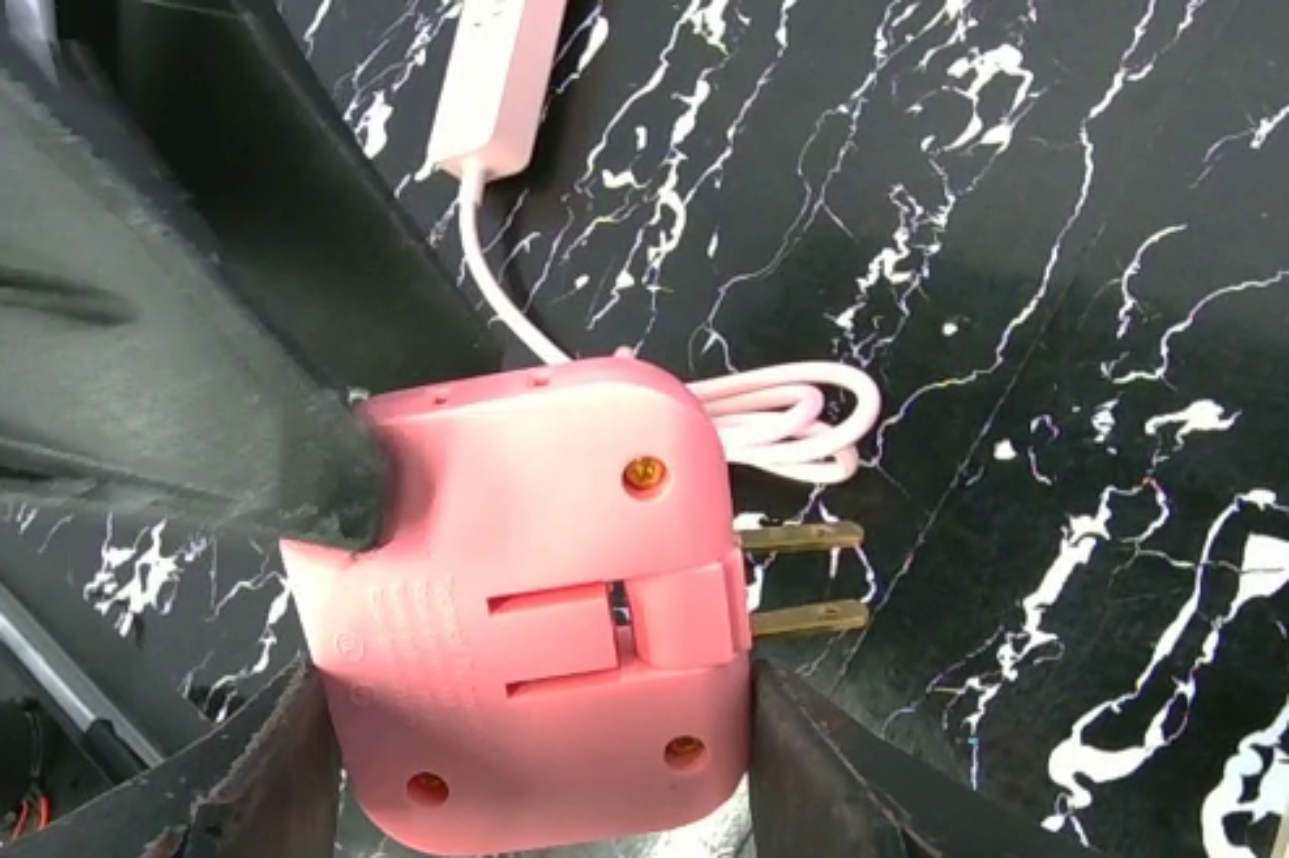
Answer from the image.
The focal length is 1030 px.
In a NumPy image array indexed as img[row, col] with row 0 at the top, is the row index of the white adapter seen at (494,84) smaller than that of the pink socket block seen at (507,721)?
yes
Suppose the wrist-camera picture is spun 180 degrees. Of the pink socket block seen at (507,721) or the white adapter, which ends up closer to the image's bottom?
the white adapter
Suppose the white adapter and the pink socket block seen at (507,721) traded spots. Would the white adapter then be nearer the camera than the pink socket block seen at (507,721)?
yes
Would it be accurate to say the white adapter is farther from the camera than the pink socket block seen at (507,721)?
yes
